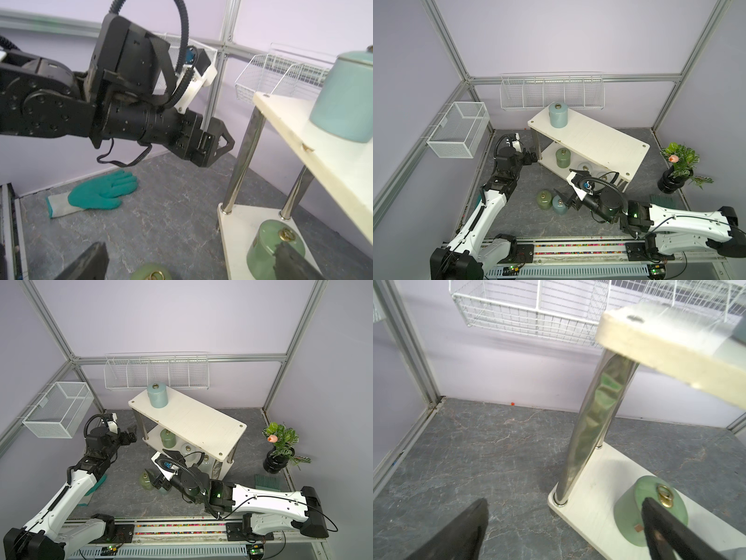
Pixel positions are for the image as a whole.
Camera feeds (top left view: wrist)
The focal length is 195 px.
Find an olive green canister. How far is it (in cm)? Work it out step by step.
Location: (261, 255)
Endpoints: (252, 275), (292, 229)
Apparent size = √((292 - 252)² + (275 - 229)²) = 61 px
True size ≈ 11.3 cm
Depth = focal length × true size / apparent size = 195 × 11.3 / 61 = 36.1 cm
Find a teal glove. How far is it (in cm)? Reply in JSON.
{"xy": [101, 194], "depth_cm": 53.4}
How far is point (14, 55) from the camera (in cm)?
16.4
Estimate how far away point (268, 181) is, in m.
0.72
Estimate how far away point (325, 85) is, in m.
0.26
